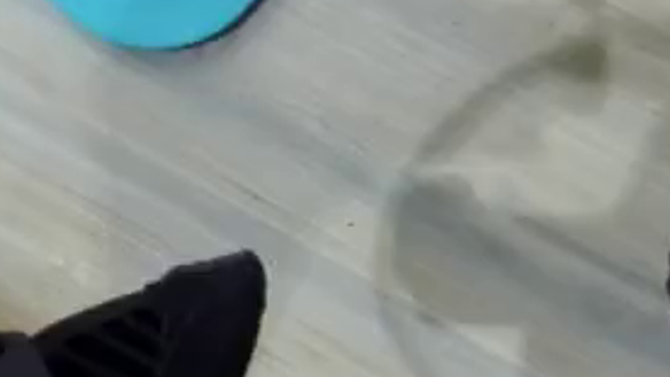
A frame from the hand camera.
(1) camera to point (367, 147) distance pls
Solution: 380 mm.
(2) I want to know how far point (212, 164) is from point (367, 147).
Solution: 70 mm.
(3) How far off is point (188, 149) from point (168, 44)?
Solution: 46 mm.
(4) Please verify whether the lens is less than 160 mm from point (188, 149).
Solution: No.
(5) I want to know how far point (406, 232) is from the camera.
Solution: 381 mm.
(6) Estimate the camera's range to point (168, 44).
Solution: 386 mm.
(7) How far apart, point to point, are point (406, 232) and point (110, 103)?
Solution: 141 mm.
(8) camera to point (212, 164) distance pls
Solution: 399 mm.
